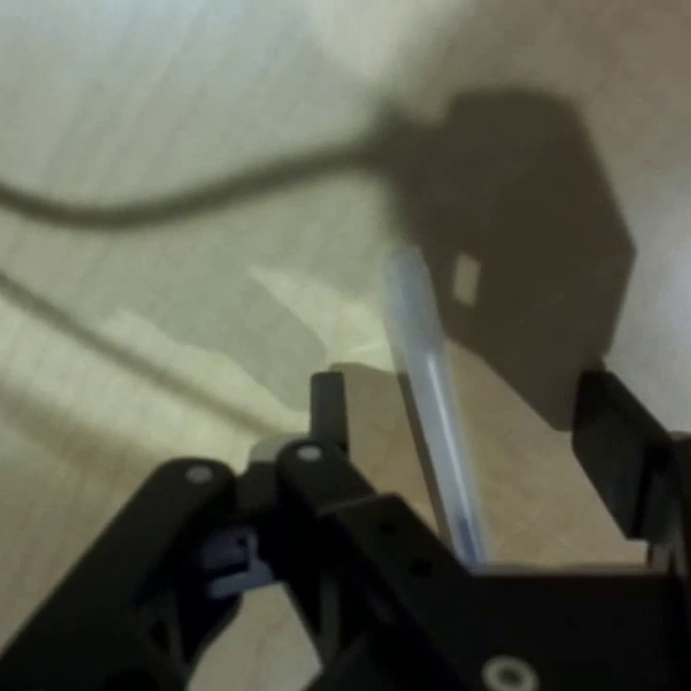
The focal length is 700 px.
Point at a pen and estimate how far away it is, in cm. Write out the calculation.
Position in the image: (433, 405)
Edge pixels: (409, 413), (457, 402)
Size in the image = sqrt((457 - 409)**2 + (413 - 402)**2) = 49 px
Actual size ~ 1.2 cm
Distance from the camera = focal length * actual size / size in the image = 700 * 1.2 / 49 = 17.1 cm
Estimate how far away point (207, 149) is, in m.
0.15
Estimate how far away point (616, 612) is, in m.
0.09
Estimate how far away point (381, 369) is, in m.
0.17
